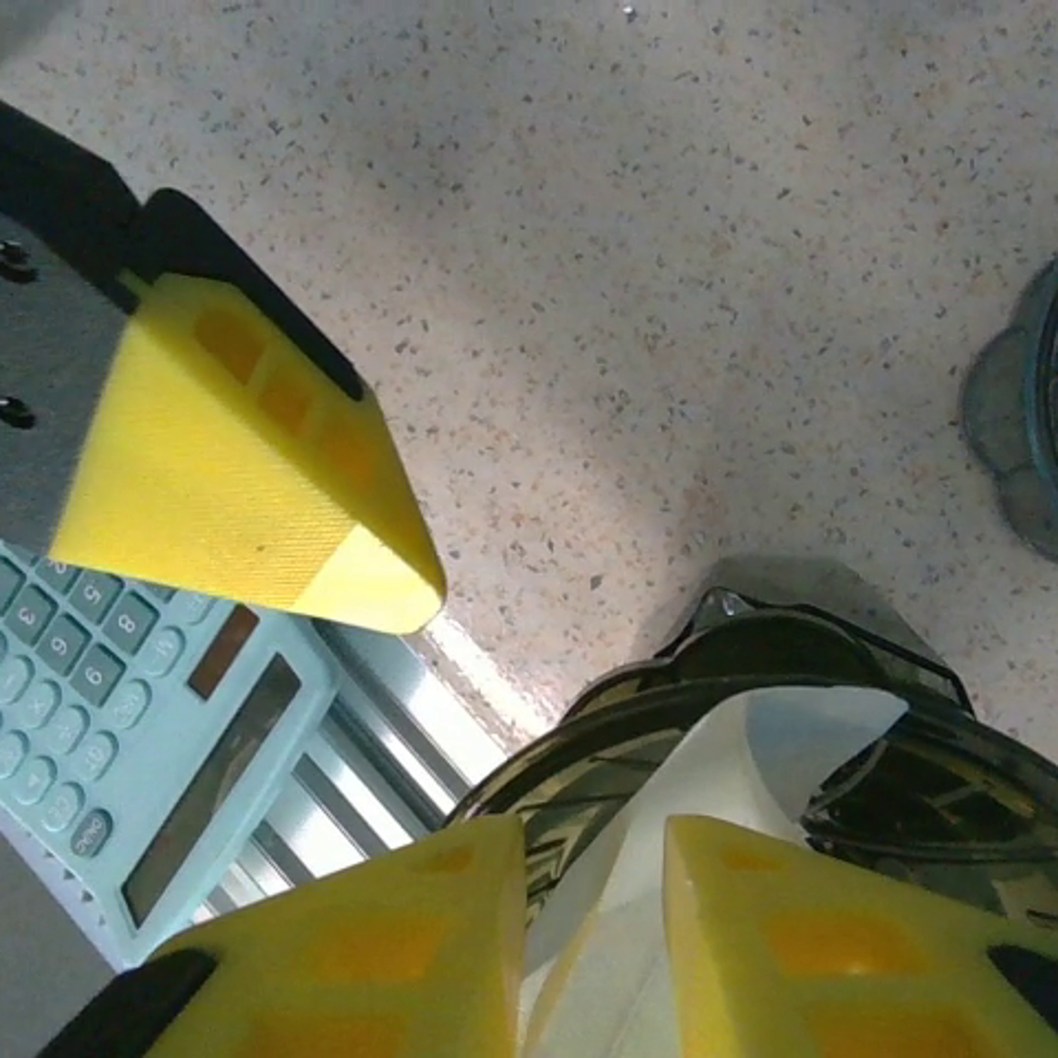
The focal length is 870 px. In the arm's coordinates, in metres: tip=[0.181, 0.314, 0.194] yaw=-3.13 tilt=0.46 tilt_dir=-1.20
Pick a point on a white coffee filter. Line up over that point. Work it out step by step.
White coffee filter: pixel (721, 761)
Going straight down, the gripper lands at: (593, 858)
Error right in the image: about 0.014 m
Error up in the image: about 0.010 m
Image right, in the arm's axes = (cos(yaw), sin(yaw)) = (cos(-3.13), sin(-3.13)) = (-1.000, -0.012)
Image up, in the arm's axes = (-sin(yaw), cos(yaw)) = (0.012, -1.000)
Move = error right * image right + error up * image up = 0.014 * (-1.000, -0.012) + 0.010 * (0.012, -1.000) = (-0.014, -0.010) m
New position = tip + move = (0.181, 0.314) + (-0.014, -0.010) = (0.167, 0.304) m
Length of the move = sqrt((-0.014)^2 + (-0.010)^2) = 0.017 m
Lined up already (within 0.02 m)? 0.017 < 0.02, so yes
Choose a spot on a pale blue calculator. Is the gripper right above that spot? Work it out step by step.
Pale blue calculator: pixel (82, 706)
Going straight down, the gripper lands at: (593, 858)
Error right in the image: about -0.201 m
Error up in the image: about -0.027 m, after correcting for the viewing angle (in raw pixels, the point is above the landing spot)
Image right, in the arm's axes = (cos(yaw), sin(yaw)) = (cos(-3.13), sin(-3.13)) = (-1.000, -0.012)
Image up, in the arm's axes = (-sin(yaw), cos(yaw)) = (0.012, -1.000)
Move = error right * image right + error up * image up = -0.201 * (-1.000, -0.012) + (-0.027) * (0.012, -1.000) = (0.201, 0.029) m
New position = tip + move = (0.181, 0.314) + (0.201, 0.029) = (0.382, 0.343) m
Length of the move = sqrt(0.201^2 + 0.029^2) = 0.203 m
Lined up (within 0.02 m)? 0.203 >= 0.02, so no
